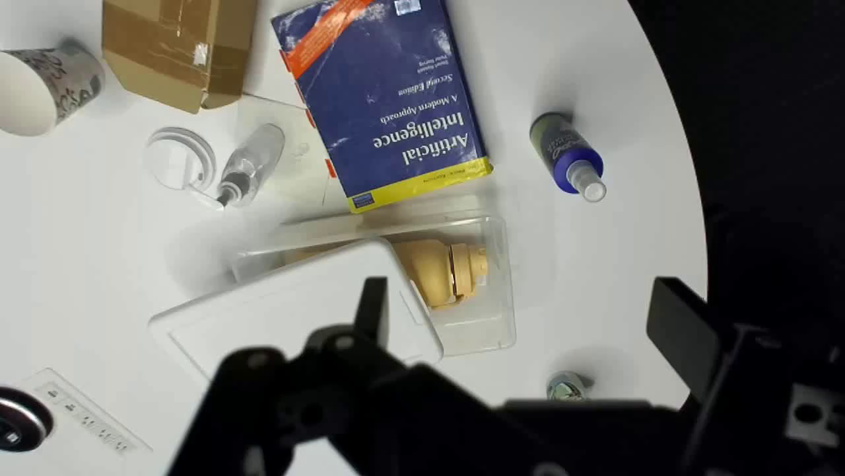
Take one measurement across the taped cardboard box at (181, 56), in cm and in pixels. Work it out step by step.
True span ≈ 15.3 cm
Endpoints: (104, 56), (247, 56)
Span in pixels = 247 − 104 = 143 px
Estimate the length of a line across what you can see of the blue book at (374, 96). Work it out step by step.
True span ≈ 18.1 cm
Endpoints: (311, 115), (462, 71)
Span in pixels = √((462 − 311)² + (115 − 71)²) = 157 px
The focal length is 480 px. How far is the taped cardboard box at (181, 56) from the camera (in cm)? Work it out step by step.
Depth = focal length × true span ÷ span in pixels = 480 × 15.3 ÷ 143 = 51.4 cm
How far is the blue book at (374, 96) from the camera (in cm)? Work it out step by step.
Depth = focal length × true span ÷ span in pixels = 480 × 18.1 ÷ 157 = 55.3 cm
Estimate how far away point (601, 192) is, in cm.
46.5
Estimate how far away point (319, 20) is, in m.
0.514
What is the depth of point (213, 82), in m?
0.531
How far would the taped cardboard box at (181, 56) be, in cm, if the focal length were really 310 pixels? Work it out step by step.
Depth = focal length × true span ÷ span in pixels = 310 × 15.3 ÷ 143 = 33.2 cm
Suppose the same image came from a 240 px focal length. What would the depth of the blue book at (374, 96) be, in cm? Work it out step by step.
Depth = focal length × true span ÷ span in pixels = 240 × 18.1 ÷ 157 = 27.7 cm
